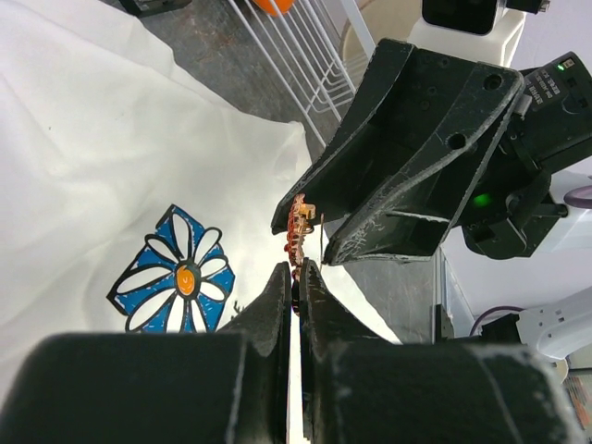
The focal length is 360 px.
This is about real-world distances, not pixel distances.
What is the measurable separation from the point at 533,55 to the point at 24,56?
698 millimetres

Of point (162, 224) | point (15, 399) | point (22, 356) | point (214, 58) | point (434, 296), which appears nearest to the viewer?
point (15, 399)

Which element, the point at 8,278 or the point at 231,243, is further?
the point at 231,243

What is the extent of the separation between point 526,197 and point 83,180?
0.290m

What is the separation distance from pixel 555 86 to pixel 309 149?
0.239 metres

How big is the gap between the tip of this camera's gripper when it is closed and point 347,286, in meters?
0.245

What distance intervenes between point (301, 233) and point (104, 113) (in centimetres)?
12.9

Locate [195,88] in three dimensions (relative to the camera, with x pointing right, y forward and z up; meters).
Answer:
(-0.080, 0.274, 0.103)

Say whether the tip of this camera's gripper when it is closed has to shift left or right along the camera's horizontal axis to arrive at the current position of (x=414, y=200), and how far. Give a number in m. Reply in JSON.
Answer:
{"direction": "right", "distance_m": 0.058}

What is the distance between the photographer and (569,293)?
2.662 feet

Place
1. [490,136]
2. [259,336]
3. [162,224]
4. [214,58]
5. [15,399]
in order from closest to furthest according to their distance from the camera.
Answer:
1. [15,399]
2. [259,336]
3. [490,136]
4. [162,224]
5. [214,58]

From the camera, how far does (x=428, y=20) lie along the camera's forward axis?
0.203 meters

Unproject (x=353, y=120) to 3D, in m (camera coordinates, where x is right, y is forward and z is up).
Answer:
(0.027, 0.186, 0.053)

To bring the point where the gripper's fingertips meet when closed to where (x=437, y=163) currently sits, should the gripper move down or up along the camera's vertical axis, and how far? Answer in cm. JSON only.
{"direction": "up", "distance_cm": 4.5}

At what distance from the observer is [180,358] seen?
3.2 centimetres

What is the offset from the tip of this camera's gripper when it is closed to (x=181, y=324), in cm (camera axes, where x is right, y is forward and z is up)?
(-6.4, 5.1, -3.7)

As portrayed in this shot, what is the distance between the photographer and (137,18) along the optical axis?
0.749 feet

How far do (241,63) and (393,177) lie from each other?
250mm

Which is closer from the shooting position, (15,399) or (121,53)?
(15,399)

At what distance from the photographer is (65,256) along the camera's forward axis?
0.158 m

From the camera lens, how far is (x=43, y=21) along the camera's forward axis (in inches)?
6.60

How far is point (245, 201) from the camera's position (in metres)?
0.273

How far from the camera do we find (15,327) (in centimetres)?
13.7

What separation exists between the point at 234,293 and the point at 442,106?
16.9 centimetres

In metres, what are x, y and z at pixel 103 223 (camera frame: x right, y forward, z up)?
(-0.097, 0.176, 0.000)

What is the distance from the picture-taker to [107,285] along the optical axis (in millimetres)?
170

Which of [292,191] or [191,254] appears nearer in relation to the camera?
[292,191]
